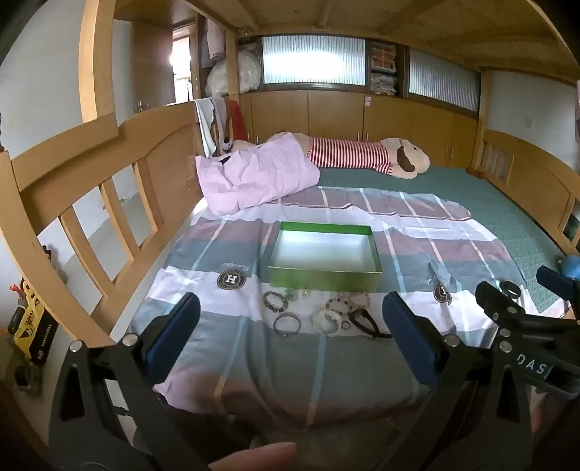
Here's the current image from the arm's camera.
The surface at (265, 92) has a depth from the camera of 128.3 centimeters.
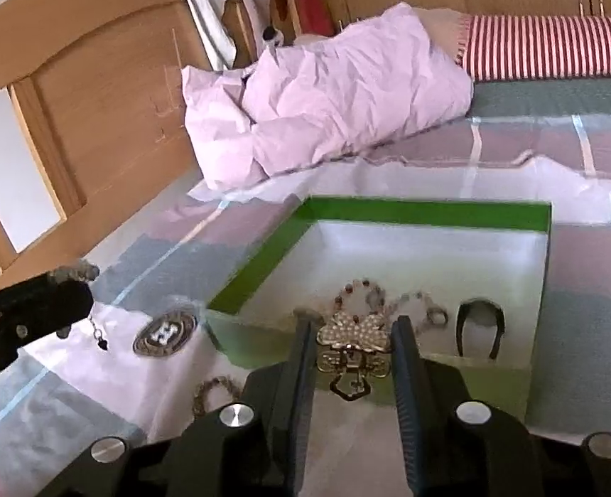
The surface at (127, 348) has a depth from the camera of 47.4 centimeters.
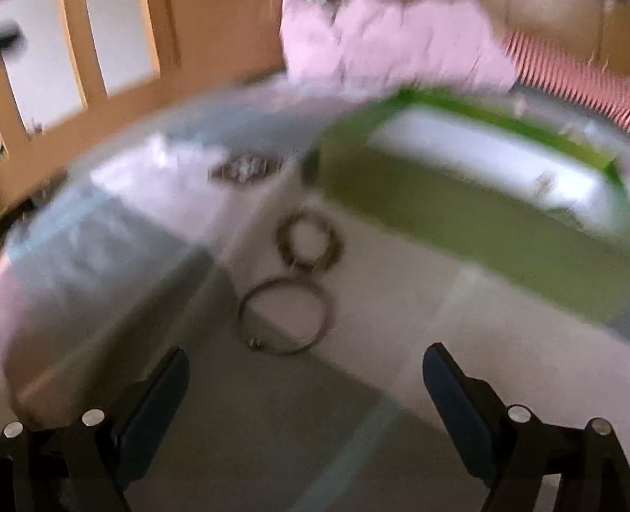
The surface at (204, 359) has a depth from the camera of 18.4 centimeters.
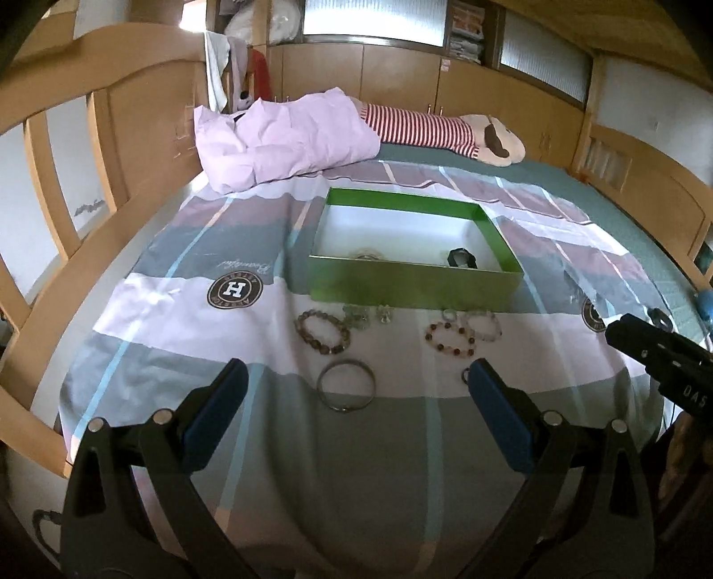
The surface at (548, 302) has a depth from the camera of 37.4 centimeters.
